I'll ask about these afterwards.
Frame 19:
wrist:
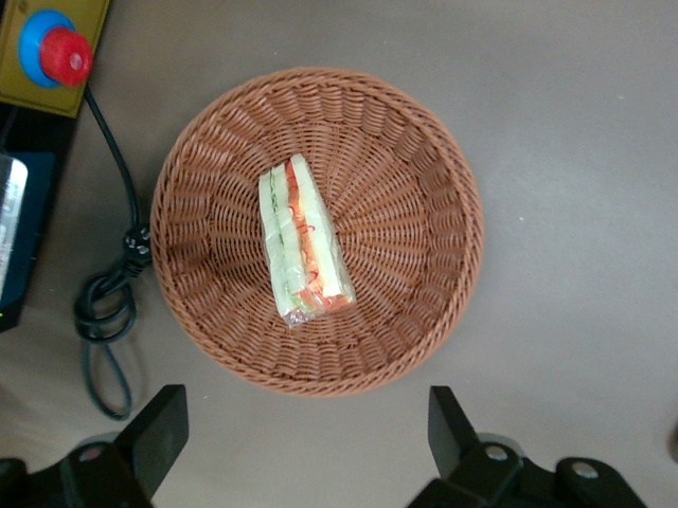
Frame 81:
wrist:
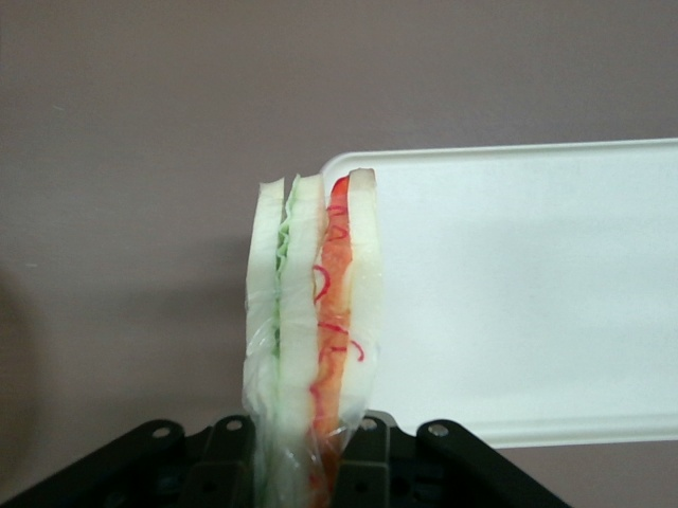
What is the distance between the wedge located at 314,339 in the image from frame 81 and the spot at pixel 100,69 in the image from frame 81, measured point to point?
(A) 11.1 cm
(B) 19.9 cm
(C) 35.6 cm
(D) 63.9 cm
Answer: C
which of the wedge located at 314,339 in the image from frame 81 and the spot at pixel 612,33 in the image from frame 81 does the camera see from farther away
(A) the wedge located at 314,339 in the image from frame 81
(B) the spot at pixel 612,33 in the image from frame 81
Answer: B
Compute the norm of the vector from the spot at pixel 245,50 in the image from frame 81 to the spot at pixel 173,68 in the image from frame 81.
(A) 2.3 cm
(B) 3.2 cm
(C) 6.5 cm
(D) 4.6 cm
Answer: C
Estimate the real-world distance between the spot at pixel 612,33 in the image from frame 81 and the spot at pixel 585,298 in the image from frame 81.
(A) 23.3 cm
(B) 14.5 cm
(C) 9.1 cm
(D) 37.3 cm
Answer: A
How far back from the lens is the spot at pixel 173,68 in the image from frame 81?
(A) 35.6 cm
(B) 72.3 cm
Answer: A
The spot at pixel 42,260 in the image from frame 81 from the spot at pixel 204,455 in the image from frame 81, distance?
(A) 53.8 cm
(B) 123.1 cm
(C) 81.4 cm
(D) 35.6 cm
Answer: D
